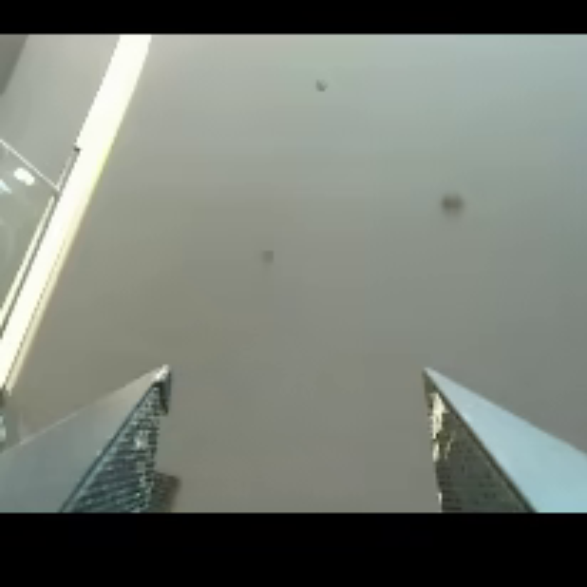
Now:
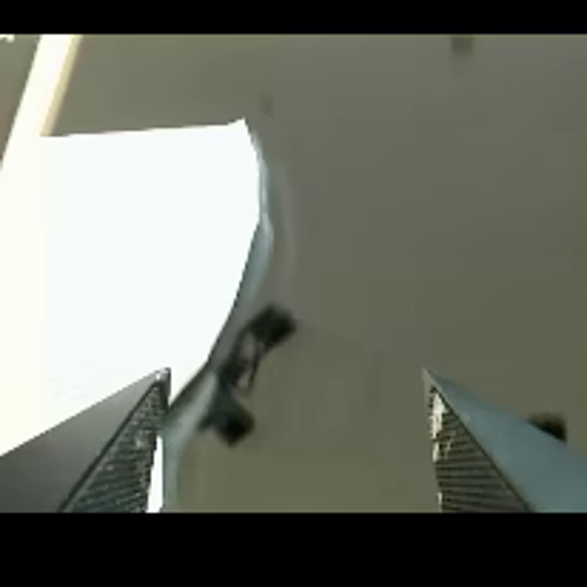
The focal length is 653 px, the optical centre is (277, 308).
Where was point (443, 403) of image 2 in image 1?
on the gripper
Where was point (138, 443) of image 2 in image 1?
on the gripper
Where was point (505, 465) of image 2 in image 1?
on the gripper
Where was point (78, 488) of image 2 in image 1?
on the gripper
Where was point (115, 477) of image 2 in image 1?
on the gripper
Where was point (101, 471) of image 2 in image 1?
on the gripper
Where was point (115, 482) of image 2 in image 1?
on the gripper
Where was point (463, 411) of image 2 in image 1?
on the gripper
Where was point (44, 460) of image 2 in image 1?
on the gripper
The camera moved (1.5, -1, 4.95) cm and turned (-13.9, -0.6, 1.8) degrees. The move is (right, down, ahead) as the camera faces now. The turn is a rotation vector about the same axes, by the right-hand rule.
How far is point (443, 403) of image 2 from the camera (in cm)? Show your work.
In image 1: it moves with the camera, so can't triangulate
Estimated depth ~ 14.9 cm
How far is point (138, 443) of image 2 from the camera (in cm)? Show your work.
In image 1: it moves with the camera, so can't triangulate
Estimated depth ~ 14.1 cm
